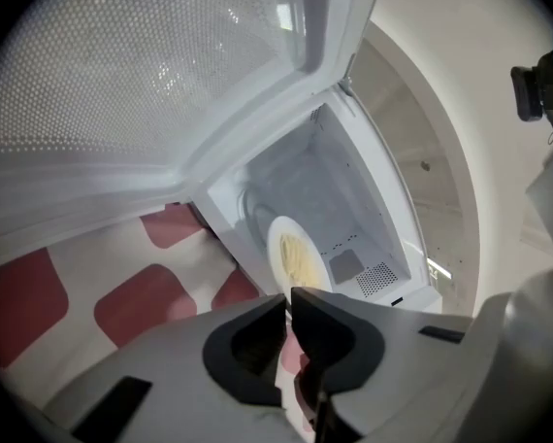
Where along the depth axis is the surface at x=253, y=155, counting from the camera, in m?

0.168 m

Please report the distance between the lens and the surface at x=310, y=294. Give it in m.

0.093 m

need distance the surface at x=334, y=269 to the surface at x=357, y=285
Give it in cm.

9.0 cm

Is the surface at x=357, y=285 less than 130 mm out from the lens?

No

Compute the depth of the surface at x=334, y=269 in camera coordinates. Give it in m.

0.331 m

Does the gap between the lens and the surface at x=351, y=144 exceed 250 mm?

No

